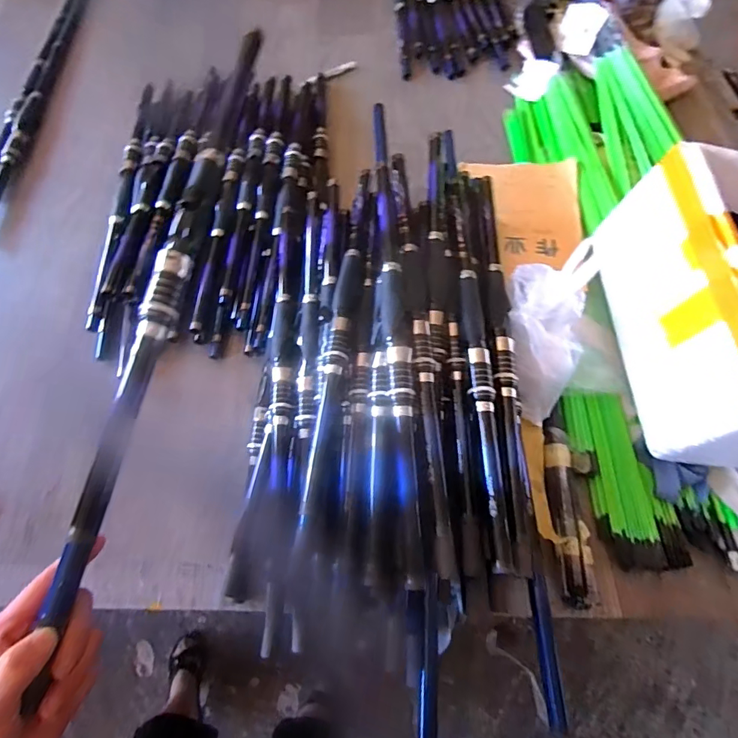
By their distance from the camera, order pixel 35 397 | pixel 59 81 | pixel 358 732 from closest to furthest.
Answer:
pixel 35 397
pixel 59 81
pixel 358 732

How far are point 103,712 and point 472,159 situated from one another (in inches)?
58.58

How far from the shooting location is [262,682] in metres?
1.136

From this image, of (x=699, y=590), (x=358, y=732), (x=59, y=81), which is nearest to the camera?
(x=699, y=590)

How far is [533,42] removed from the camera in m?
0.930

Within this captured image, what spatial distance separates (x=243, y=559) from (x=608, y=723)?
1.145 meters

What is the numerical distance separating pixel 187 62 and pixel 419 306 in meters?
0.983

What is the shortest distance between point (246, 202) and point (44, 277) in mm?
365

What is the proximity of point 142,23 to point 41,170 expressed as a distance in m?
0.538

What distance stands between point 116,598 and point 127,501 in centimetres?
11.0

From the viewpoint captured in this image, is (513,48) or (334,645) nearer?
(513,48)

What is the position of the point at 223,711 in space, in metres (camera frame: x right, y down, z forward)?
(-0.366, 0.848, 1.099)

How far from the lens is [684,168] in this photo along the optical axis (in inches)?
21.25

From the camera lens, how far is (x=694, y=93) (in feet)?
2.835

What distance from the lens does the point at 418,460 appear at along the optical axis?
448 millimetres

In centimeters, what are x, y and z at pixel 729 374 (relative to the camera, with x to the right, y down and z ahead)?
(33.7, 0.5, 46.6)

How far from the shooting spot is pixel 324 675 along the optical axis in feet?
3.708

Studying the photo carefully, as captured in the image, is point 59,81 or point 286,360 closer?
point 286,360

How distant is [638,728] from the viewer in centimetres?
114.6

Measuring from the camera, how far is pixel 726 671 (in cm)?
118.7

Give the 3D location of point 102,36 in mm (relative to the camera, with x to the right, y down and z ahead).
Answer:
(-597, -737, 960)

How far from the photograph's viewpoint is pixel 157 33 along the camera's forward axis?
105.9cm

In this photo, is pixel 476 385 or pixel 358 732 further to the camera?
pixel 358 732
